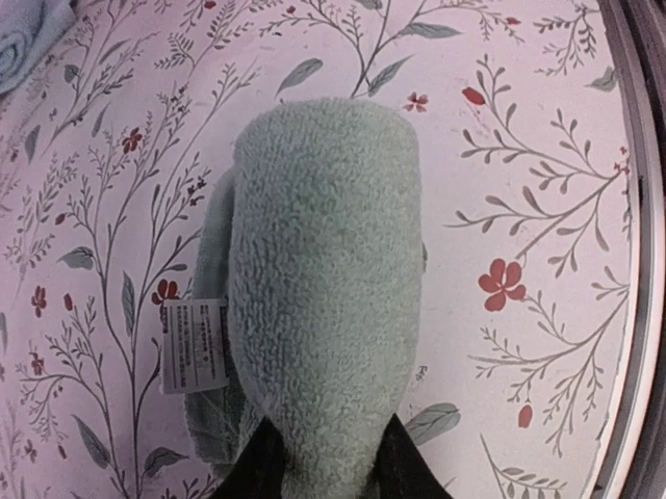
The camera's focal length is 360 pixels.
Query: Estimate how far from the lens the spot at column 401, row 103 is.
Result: 0.14 metres
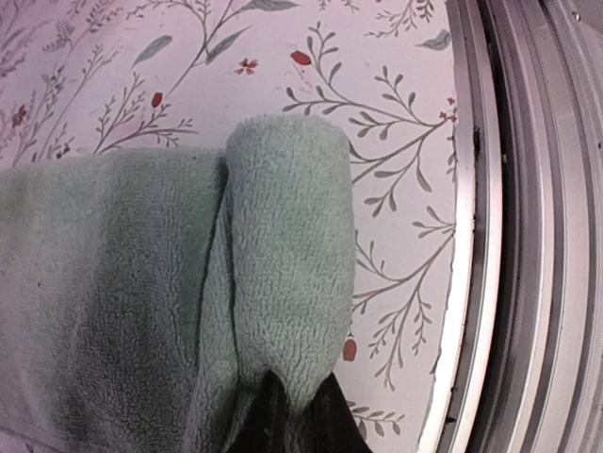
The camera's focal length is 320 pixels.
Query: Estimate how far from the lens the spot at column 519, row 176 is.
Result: 0.14 metres
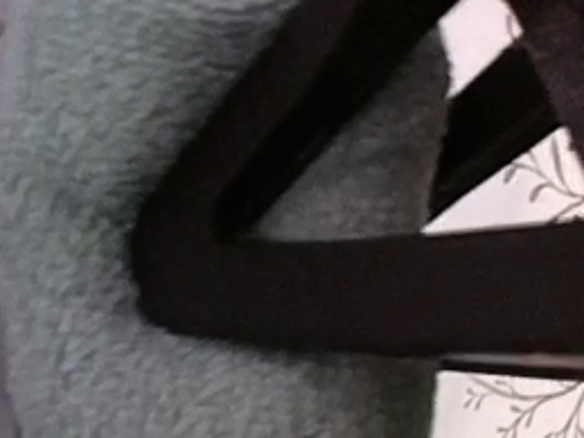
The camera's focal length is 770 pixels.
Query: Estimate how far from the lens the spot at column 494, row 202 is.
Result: 0.17 metres
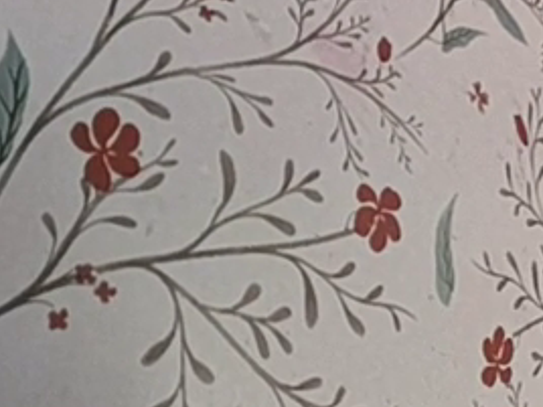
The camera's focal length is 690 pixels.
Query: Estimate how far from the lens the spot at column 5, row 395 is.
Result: 0.11 metres
